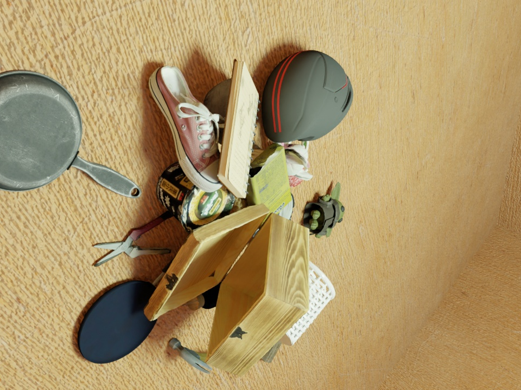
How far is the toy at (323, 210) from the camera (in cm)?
147.1
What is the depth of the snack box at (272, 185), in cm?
113.2
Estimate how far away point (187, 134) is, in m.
0.837
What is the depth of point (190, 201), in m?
0.944
